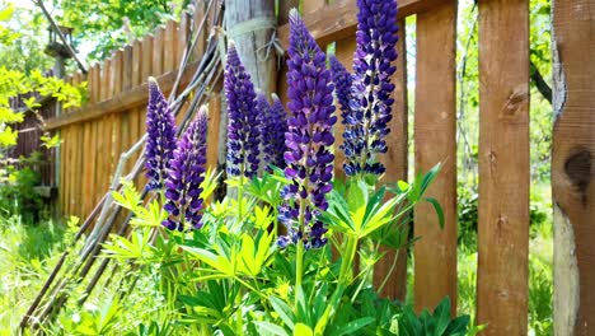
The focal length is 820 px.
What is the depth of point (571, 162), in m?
1.576
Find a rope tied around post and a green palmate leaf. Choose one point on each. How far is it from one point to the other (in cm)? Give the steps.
Rope tied around post: pixel (254, 28), depth ≈ 225.1 cm
Green palmate leaf: pixel (212, 260), depth ≈ 134.2 cm
Gap across the image ≈ 53.6 cm
Depth gap = 225.1 − 134.2 = 90.9 cm
Total distance = √(gap across the image² + depth gap²) = √(53.6² + 90.9²) = 105.5 cm
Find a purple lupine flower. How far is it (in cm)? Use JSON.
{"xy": [307, 139], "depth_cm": 136.9}
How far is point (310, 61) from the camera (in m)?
1.347
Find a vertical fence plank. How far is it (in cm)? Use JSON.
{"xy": [396, 175], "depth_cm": 192.8}
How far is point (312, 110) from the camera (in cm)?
136.2
